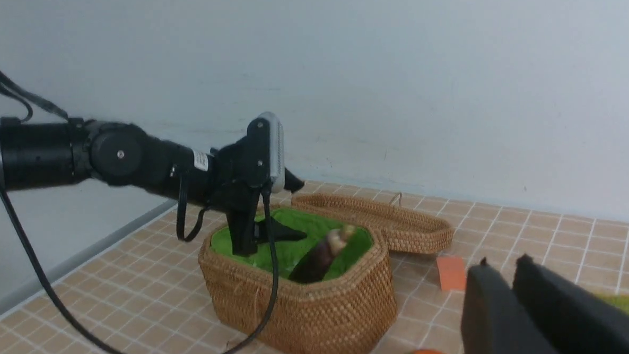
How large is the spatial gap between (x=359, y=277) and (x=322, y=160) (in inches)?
20.65

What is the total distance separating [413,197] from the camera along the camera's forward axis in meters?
0.949

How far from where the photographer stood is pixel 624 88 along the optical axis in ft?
2.282

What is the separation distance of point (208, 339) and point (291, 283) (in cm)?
20.0

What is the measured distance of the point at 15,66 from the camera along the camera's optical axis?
114.8 centimetres

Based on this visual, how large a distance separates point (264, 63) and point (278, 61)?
0.116ft

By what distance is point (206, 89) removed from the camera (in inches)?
44.12

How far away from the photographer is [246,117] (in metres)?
1.102

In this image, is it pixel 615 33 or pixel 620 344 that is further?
pixel 615 33

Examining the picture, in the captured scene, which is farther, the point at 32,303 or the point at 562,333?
the point at 32,303

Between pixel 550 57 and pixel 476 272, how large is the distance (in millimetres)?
731

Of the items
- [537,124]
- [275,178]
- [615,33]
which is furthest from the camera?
[537,124]

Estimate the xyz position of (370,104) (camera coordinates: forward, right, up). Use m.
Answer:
(0.930, 0.108, 0.139)

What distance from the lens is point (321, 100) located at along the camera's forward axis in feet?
3.215

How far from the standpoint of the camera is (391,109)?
2.989ft

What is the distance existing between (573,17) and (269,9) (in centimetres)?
52.2

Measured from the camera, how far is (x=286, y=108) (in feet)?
3.386

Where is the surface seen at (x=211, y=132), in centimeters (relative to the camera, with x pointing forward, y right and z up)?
(119.0, -25.3, 10.9)

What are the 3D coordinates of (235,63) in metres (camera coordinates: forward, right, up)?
(1.039, -0.170, 0.243)

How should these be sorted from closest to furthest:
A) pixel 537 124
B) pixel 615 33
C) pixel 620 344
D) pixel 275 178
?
pixel 620 344 → pixel 275 178 → pixel 615 33 → pixel 537 124

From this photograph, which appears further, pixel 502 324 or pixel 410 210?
pixel 410 210

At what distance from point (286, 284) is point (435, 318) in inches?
8.52

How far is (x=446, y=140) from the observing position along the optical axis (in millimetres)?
889
